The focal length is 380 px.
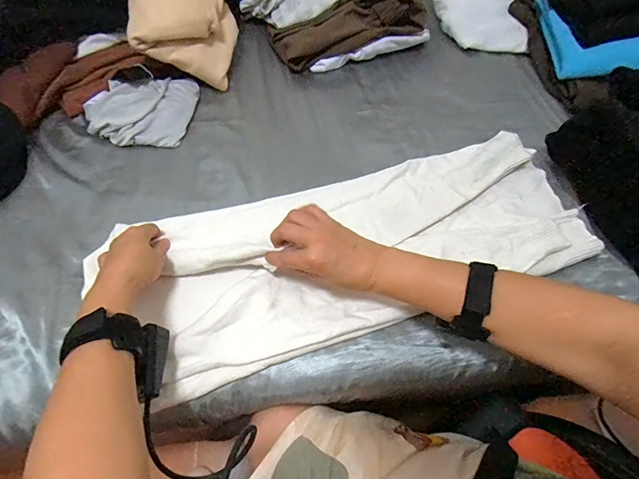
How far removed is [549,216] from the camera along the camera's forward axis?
526 millimetres

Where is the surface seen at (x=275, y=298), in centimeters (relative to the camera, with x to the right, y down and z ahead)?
(-5.2, 7.1, 45.6)

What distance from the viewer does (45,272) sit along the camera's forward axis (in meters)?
0.477

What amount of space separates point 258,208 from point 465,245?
0.275 meters

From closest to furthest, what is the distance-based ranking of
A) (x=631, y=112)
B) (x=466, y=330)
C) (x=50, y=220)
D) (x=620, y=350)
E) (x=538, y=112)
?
(x=620, y=350), (x=466, y=330), (x=50, y=220), (x=631, y=112), (x=538, y=112)

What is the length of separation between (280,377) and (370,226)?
8.91 inches

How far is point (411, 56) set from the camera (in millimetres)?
732

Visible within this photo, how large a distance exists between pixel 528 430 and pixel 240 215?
0.486 m

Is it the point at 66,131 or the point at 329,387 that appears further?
the point at 66,131

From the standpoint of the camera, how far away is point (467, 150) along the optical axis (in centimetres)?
57.8

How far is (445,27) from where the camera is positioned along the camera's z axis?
0.760 metres

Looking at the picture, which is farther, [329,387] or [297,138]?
[297,138]

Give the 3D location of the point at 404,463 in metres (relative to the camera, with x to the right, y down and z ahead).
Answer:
(0.088, 0.231, 0.395)

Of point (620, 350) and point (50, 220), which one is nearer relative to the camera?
point (620, 350)

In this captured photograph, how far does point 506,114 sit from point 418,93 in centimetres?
15.2

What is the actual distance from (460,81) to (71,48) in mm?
673

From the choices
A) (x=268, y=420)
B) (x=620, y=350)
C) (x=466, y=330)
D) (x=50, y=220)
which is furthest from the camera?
(x=50, y=220)

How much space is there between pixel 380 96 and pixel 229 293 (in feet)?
1.468

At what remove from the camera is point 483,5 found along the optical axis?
2.494ft

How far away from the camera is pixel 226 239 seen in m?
0.483

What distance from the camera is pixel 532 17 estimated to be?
717 millimetres

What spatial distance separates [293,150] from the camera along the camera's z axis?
2.016 ft

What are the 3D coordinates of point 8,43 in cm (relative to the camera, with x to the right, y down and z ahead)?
(-48.1, -30.3, 59.2)
